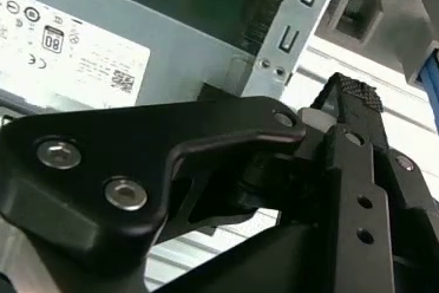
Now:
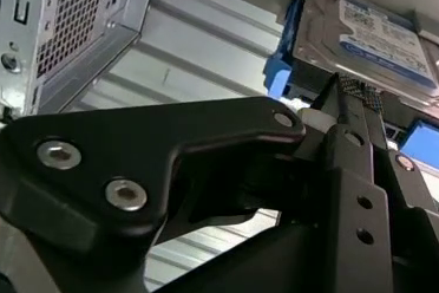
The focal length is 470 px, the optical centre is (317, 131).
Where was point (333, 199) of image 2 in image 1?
on the gripper
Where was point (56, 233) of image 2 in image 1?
on the gripper
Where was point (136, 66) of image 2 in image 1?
hidden
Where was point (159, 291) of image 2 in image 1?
on the gripper
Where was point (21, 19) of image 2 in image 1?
hidden
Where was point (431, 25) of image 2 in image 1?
out of view
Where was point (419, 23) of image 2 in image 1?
out of view
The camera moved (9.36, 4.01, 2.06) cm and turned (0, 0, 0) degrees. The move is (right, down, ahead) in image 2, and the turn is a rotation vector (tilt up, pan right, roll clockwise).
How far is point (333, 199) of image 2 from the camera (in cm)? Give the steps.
In image 1: it moves with the camera, so can't triangulate
Depth by eye ≈ 9.1 cm
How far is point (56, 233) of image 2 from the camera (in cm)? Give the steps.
In image 1: it moves with the camera, so can't triangulate
Depth by eye ≈ 6.8 cm
